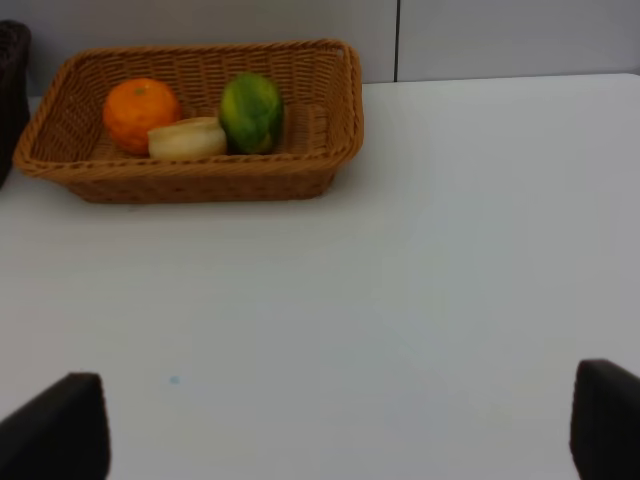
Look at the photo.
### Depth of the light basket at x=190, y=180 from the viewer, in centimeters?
Approximately 53 centimeters

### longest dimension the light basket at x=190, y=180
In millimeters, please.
Approximately 301 millimeters

